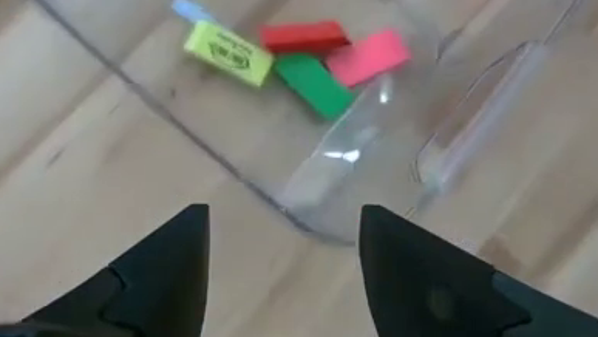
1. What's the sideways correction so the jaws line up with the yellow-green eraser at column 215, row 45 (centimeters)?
left: 3.0
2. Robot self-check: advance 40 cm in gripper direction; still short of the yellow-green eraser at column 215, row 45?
no
